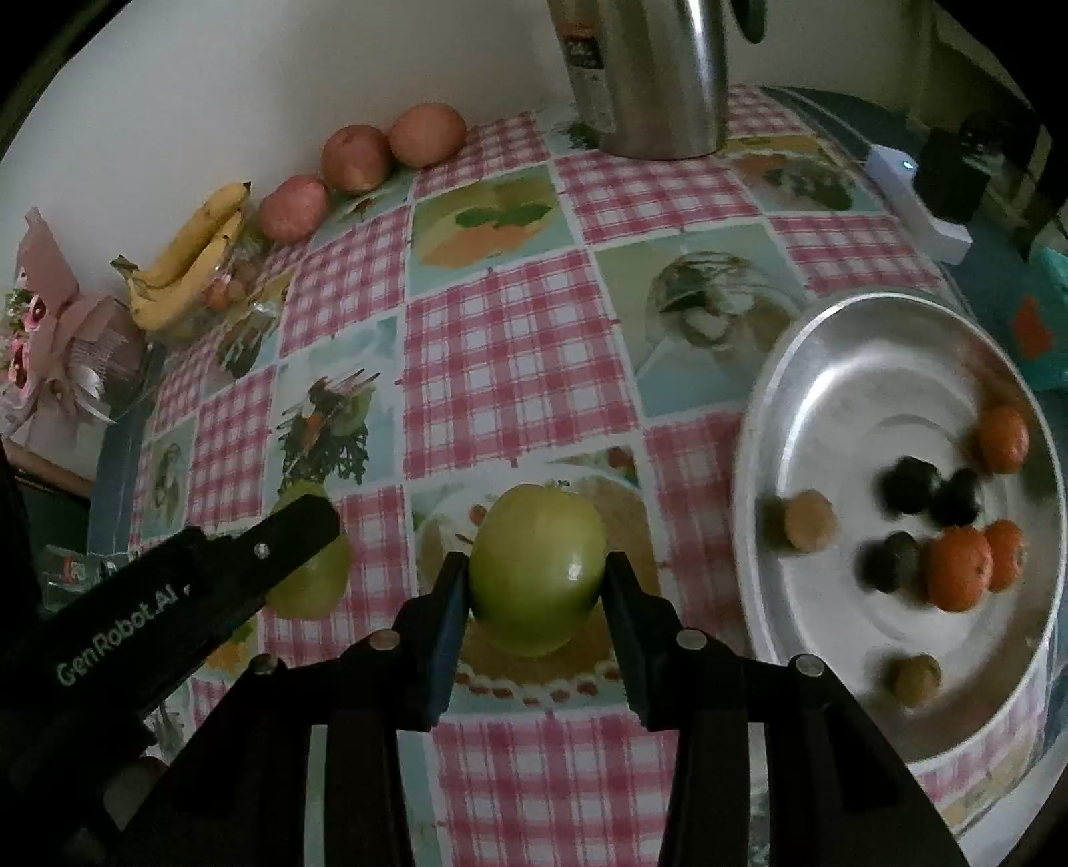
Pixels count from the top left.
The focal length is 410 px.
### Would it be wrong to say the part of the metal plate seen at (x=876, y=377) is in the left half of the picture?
Yes

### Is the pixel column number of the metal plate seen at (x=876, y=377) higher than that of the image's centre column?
Yes

